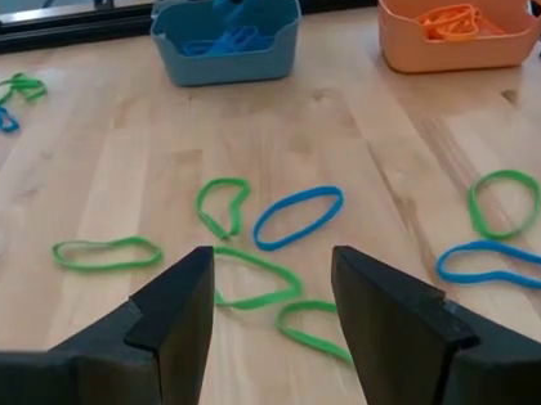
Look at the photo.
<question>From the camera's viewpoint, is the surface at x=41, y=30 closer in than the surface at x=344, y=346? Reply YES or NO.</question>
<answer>NO</answer>
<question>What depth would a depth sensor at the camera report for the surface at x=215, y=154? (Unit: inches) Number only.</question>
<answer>14.1</answer>
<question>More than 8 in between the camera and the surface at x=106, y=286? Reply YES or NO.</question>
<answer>YES</answer>
